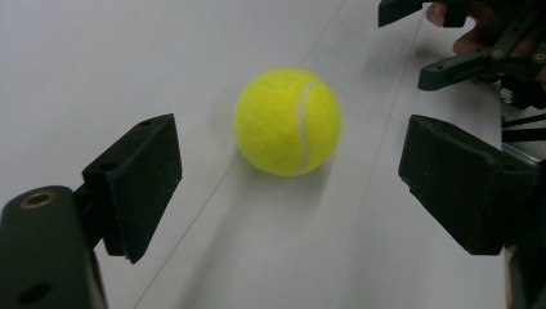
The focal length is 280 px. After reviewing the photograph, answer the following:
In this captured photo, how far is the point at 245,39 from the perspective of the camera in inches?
10.27

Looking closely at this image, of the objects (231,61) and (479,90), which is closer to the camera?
(231,61)

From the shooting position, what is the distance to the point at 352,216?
191mm

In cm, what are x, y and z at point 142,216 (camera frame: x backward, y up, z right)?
(-7.7, -1.7, -3.6)

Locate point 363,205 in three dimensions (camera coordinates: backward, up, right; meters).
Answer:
(-0.198, -0.036, 0.064)

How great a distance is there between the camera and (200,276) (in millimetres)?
152

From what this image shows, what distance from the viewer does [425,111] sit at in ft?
0.871

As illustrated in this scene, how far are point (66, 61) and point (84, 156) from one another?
0.085 meters

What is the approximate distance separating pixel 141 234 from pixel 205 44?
0.682ft

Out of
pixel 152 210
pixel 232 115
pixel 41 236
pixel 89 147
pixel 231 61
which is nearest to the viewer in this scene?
pixel 41 236

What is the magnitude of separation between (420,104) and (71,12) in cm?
32.0

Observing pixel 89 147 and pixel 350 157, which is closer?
pixel 89 147

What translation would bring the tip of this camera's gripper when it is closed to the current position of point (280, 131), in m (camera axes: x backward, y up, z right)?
(-0.038, 0.007, -0.001)

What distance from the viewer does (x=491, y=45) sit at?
0.822 feet

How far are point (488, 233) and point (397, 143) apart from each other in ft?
0.566

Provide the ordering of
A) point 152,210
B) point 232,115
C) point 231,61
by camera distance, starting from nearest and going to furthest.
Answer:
point 152,210, point 232,115, point 231,61

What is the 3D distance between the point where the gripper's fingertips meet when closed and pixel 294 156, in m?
0.045

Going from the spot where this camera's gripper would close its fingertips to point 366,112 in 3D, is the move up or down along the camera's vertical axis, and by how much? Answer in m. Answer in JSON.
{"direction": "up", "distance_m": 0.033}

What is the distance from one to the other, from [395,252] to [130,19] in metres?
0.280

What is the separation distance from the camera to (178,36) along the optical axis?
0.243 meters

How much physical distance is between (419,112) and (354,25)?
12.8 cm

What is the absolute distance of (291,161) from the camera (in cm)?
15.5

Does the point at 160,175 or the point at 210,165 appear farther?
the point at 210,165

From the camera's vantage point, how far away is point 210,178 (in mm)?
183

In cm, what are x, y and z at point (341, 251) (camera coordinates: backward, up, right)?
(-17.7, -6.2, 4.4)

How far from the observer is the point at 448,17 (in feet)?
0.827

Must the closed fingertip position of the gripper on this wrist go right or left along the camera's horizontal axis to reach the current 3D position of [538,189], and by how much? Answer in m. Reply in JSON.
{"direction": "right", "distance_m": 0.061}
